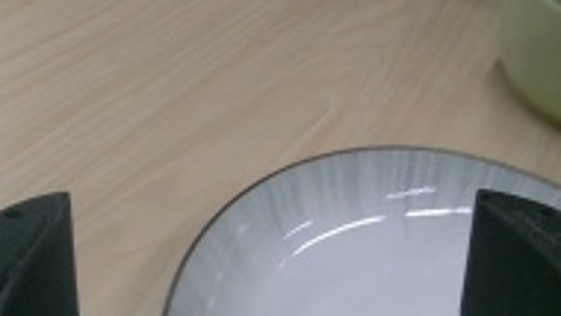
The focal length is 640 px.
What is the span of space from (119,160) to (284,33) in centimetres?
13.6

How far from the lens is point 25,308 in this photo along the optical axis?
0.073m

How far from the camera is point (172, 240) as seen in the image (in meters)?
0.244

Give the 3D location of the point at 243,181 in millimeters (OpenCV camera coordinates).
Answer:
(-16, 10, 273)

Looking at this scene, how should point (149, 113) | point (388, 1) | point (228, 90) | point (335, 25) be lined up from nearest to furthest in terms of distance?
point (149, 113) → point (228, 90) → point (335, 25) → point (388, 1)

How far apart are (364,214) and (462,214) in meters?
0.037

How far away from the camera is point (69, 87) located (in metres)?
0.299

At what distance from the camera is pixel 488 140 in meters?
0.323

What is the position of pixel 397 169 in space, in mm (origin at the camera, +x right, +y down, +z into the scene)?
(42, 5, 240)

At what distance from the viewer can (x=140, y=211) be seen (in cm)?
25.2

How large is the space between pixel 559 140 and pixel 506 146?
0.102 feet

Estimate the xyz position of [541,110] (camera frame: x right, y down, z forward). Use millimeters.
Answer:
(128, -23, 335)

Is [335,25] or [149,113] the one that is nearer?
[149,113]

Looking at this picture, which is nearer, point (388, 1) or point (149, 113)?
point (149, 113)

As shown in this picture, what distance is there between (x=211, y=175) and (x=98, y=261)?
0.064 meters

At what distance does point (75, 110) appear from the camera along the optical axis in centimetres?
28.8

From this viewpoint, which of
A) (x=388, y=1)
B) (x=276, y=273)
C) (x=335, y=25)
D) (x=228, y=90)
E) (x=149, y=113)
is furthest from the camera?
(x=388, y=1)

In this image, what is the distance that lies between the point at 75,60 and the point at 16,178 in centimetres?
8.4

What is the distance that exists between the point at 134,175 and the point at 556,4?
0.638 ft

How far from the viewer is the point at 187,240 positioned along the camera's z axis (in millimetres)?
245

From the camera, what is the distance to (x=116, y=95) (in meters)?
0.300

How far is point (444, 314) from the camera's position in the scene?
0.229m

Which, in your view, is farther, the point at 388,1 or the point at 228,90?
the point at 388,1
